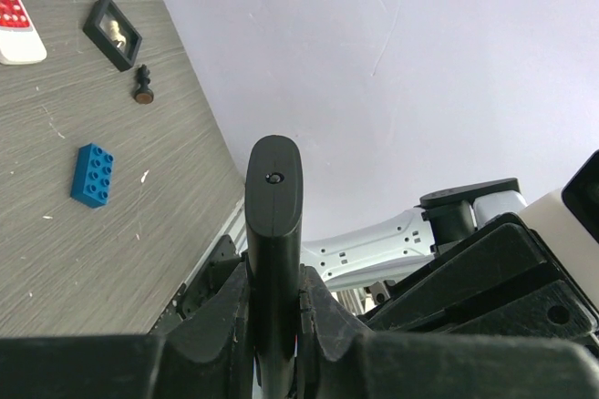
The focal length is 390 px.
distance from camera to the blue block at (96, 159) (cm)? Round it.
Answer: 43 centimeters
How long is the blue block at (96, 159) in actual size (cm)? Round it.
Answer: 7 centimeters
